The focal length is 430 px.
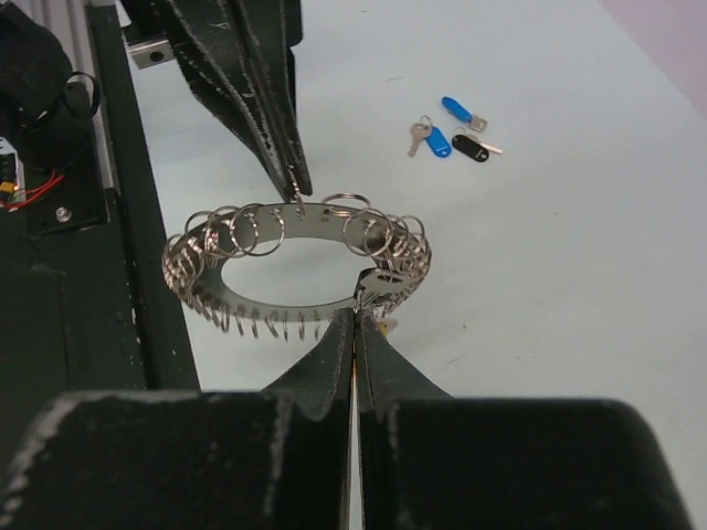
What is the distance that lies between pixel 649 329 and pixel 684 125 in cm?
31.5

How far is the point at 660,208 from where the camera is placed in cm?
50.3

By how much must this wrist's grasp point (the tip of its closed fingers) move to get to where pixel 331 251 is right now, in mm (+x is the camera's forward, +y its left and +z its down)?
(297, 26, -34)

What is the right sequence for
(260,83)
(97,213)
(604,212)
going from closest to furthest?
(260,83) → (97,213) → (604,212)

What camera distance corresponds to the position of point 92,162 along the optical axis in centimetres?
45.3

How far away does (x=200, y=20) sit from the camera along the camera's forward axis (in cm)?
15.2

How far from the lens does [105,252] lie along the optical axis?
419mm

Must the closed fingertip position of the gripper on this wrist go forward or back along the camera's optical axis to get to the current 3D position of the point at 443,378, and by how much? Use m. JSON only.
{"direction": "forward", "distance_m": 0.248}

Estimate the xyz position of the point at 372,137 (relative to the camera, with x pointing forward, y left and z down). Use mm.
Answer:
(517, -17, -156)

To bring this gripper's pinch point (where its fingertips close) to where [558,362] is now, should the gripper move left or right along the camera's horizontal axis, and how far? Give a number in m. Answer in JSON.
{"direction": "right", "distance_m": 0.193}

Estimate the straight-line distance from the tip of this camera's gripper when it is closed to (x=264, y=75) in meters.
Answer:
0.10

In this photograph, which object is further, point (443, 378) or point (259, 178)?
point (259, 178)

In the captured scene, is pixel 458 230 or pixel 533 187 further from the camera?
pixel 533 187

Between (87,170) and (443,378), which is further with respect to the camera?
(87,170)

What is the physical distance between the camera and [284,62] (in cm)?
16.5

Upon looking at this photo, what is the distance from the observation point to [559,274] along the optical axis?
17.90 inches

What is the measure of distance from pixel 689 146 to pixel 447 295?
400 mm

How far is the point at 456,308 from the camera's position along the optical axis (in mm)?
429

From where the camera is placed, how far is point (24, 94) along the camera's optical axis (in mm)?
355

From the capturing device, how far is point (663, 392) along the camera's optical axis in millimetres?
406

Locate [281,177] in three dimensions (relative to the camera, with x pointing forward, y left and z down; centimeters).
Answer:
(18.3, 3.3, -3.8)

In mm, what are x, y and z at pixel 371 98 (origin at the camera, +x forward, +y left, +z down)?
(544, -17, -213)

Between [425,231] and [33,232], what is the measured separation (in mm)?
392

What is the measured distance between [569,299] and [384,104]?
317 millimetres

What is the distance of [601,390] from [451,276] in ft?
0.58

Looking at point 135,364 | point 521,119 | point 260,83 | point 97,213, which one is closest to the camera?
point 260,83

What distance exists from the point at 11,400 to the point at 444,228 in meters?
0.43
